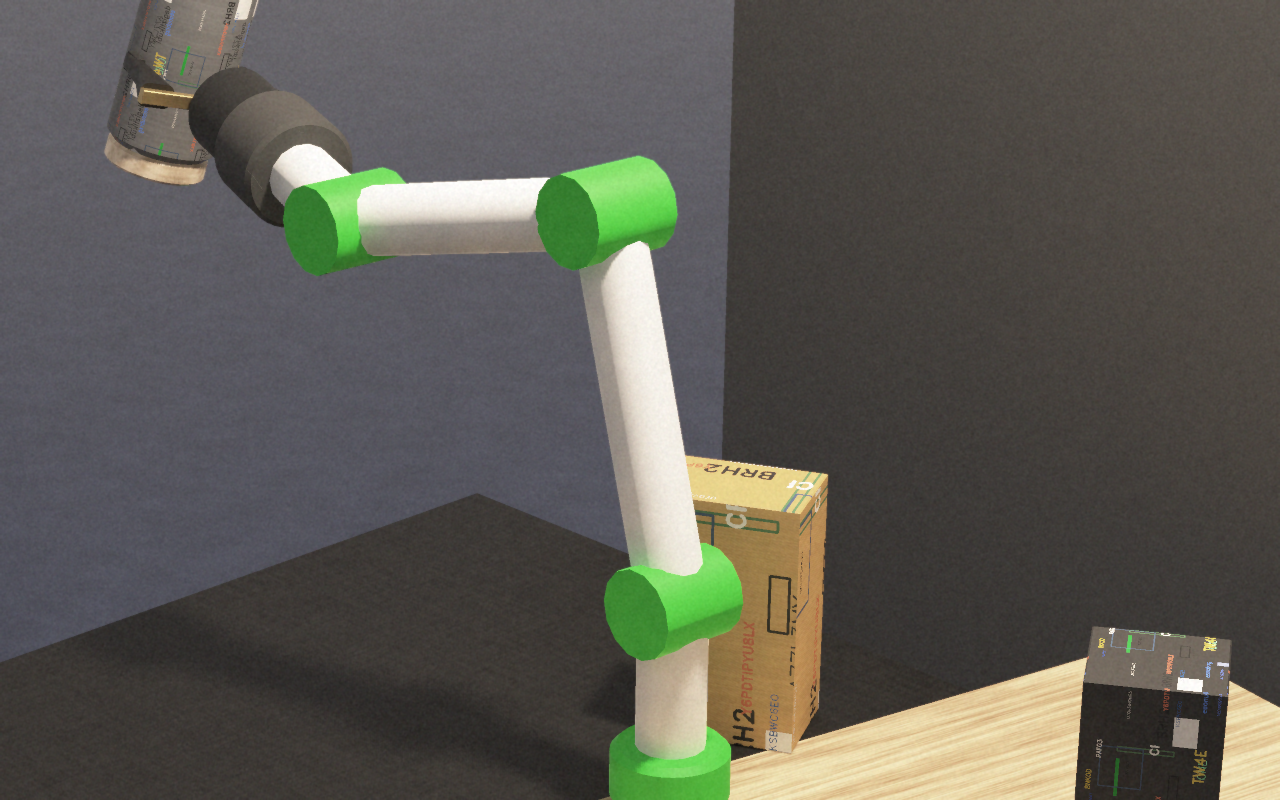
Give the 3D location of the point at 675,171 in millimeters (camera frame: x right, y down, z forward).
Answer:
(61, -395, 5280)

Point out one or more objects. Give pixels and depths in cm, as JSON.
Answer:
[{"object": "jar", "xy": [184, 64], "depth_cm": 195.1}]

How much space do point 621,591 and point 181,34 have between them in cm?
49.6

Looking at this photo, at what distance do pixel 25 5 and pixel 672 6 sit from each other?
135.4 cm

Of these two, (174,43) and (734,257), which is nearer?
(174,43)

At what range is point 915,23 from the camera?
217.9 centimetres

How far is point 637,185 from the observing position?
1685mm

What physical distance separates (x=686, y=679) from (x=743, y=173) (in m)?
0.691

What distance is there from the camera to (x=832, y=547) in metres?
2.363

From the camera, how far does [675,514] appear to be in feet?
5.603

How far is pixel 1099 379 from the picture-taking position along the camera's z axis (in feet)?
7.019

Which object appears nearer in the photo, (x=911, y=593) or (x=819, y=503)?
(x=819, y=503)

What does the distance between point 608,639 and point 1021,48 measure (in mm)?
509

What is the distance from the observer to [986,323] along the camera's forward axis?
2200 millimetres

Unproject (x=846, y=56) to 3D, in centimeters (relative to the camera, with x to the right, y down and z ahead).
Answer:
(15.1, -25.1, 223.2)

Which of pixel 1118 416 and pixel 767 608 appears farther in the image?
pixel 1118 416

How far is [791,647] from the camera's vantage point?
1.807 m

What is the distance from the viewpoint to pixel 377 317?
14.845 feet
